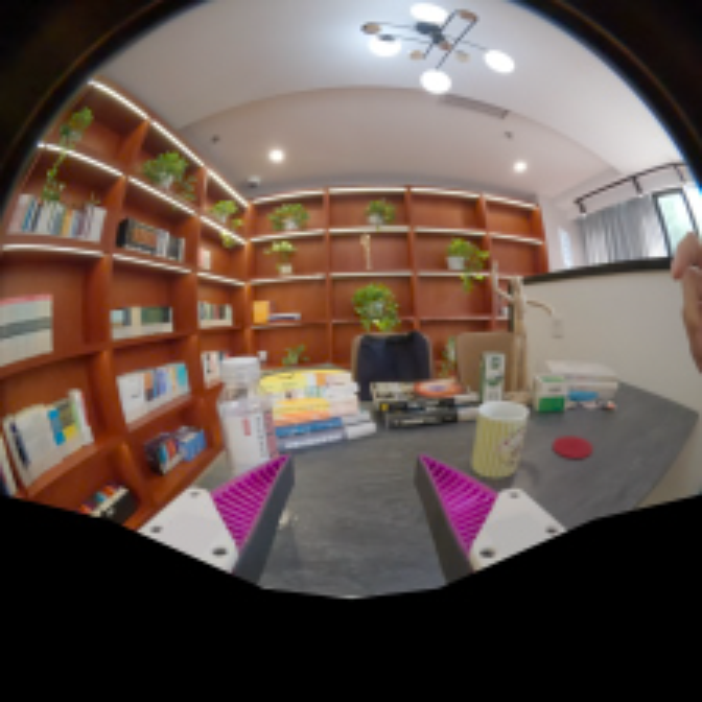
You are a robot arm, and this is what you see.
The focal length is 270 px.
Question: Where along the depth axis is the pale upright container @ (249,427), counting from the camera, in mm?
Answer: Approx. 208 millimetres

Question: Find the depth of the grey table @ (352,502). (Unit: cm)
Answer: Approx. 30.3 centimetres

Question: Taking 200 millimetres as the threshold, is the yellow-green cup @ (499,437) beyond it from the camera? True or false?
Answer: True

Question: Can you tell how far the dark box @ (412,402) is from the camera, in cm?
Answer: Approx. 56.9 centimetres

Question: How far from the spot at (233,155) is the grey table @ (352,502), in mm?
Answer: Approx. 2650 millimetres

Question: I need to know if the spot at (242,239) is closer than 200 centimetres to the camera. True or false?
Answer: False

